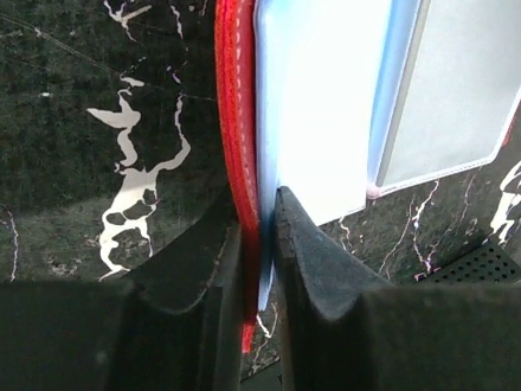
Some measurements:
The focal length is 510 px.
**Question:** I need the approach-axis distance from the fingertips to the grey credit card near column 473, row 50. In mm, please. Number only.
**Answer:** 36

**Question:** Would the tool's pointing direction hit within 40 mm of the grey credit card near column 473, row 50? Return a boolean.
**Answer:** false

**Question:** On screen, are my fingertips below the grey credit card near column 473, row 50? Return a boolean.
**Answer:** true

